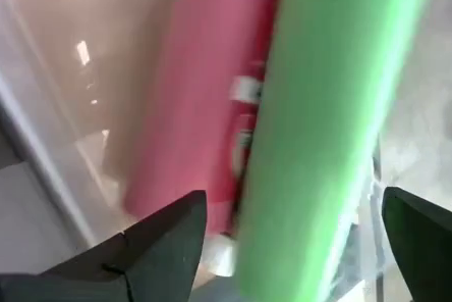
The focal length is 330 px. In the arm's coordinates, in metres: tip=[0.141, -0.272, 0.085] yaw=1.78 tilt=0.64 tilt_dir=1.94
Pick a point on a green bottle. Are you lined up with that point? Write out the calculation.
Green bottle: pixel (329, 132)
Where the gripper would land, going straight down: (243, 174)
Error right in the picture ~ 0.022 m
Error up in the picture ~ 0.020 m
Picture right, in the arm's axes = (cos(yaw), sin(yaw)) = (cos(1.78), sin(1.78)) = (-0.208, 0.978)
Picture up, in the arm's axes = (-sin(yaw), cos(yaw)) = (-0.978, -0.208)
Move = error right * picture right + error up * picture up = 0.022 * (-0.208, 0.978) + 0.020 * (-0.978, -0.208) = (-0.024, 0.017) m
Goal = tip + move = (0.141, -0.272) + (-0.024, 0.017) = (0.117, -0.255) m
Distance to move = sqrt((-0.024)**2 + 0.017**2) = 0.029 m
Lined up (within 0.02 m)? 0.029 >= 0.02, so no
